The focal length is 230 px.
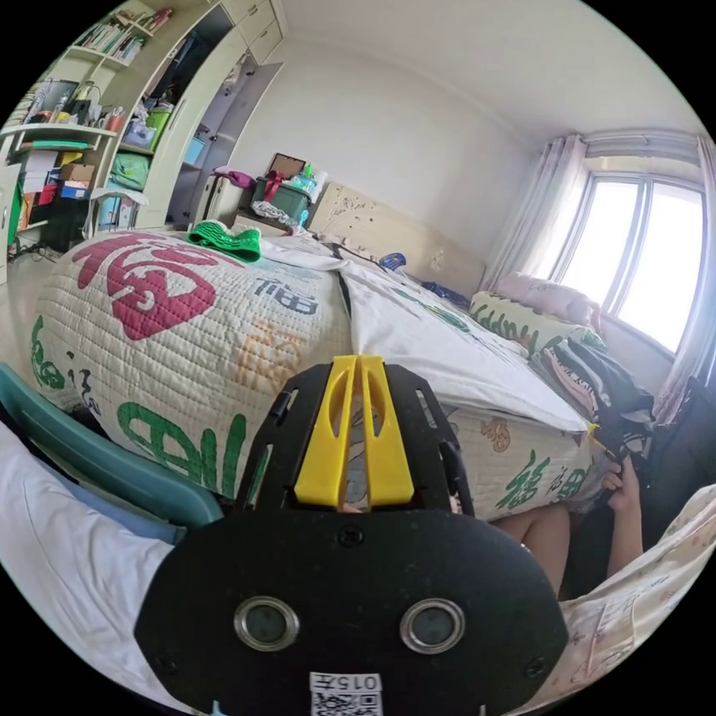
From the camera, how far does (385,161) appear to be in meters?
2.629

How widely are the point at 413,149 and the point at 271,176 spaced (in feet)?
6.725

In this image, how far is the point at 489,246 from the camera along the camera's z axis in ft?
10.673

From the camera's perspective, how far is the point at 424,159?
103.06 inches

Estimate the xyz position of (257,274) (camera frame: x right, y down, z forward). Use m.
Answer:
(-0.207, -0.171, 0.439)

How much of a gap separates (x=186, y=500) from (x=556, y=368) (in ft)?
4.819

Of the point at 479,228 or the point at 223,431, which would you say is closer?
the point at 223,431

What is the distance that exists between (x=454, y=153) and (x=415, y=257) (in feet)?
6.048

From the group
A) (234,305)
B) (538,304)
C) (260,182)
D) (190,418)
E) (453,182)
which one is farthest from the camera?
(453,182)

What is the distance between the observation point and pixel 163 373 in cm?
24.2

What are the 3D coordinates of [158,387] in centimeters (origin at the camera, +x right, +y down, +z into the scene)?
(-26.0, 3.9, 23.8)

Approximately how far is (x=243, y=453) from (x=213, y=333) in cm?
16.6

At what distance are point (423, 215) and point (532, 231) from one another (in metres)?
1.621

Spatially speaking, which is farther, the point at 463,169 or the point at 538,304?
the point at 463,169

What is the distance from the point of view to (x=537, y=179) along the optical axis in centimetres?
229.3

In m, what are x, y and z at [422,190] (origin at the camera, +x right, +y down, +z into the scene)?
(0.949, -2.462, 2.849)

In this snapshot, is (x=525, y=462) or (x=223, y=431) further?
(x=525, y=462)

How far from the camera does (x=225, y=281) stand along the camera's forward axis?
1.131ft

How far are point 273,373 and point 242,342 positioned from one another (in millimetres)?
62

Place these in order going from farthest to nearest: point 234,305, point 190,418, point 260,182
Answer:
point 260,182
point 234,305
point 190,418

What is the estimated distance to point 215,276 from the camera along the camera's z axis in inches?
13.25

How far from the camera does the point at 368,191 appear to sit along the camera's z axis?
2.837 metres

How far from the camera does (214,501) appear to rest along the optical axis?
13.47 inches
